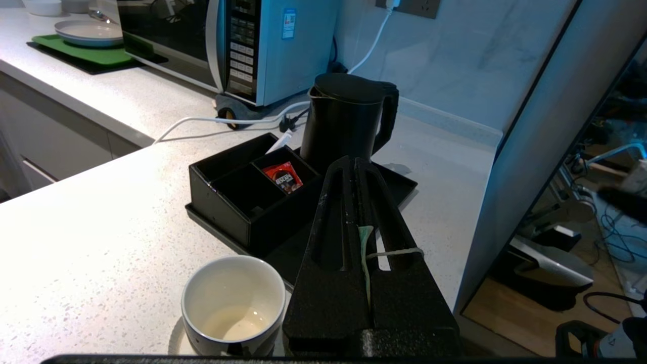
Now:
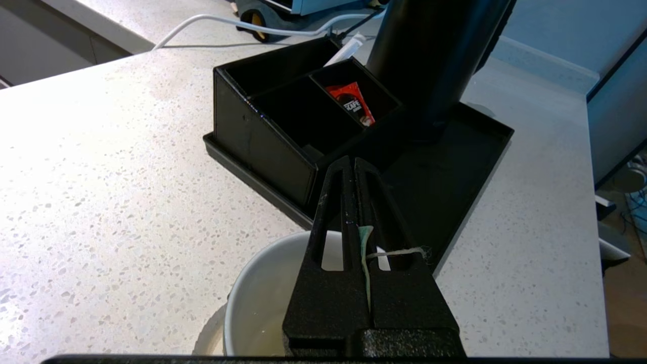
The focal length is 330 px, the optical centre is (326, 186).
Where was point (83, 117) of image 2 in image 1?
[106, 198]
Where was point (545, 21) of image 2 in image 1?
[455, 95]
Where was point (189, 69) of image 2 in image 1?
[179, 156]
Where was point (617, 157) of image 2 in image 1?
[531, 194]
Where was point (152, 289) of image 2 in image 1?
[150, 301]
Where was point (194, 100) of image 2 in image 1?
[181, 179]
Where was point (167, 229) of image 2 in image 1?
[160, 266]
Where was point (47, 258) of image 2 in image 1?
[88, 286]
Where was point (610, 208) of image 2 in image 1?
[576, 238]
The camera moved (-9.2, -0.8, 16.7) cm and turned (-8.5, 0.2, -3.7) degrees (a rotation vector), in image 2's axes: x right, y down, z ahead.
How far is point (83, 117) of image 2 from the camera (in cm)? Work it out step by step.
Same point in image 1: (106, 198)
Lens distortion: small
Corrected for the turn = (106, 198) rotated by (8.5, -0.2, 3.7) degrees = (104, 134)
Shift in x = 104 - 83 = 21 px
Pixels from centre = 104 - 326 = -222 px
Depth = (focal length * move right - pixels from centre * move ahead) / shift = (330 * (-9.2) - (-222) * 16.7) / 21 = (-3036 - (-3707.4)) / 21 = 671.4 / 21 = 32.0 cm
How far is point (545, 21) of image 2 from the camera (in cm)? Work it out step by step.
Same point in image 1: (455, 95)
Lens distortion: small
Corrected for the turn = (455, 95) rotated by (8.5, -0.2, 3.7) degrees = (468, 49)
Shift in x = 468 - 545 = -77 px
Pixels from centre = 468 - 326 = 142 px
Depth = (focal length * move right - pixels from centre * move ahead) / shift = (330 * (-9.2) - 142 * 16.7) / (-77) = (-3036 - 2371.4) / (-77) = -5407.4 / (-77) = 70.2 cm
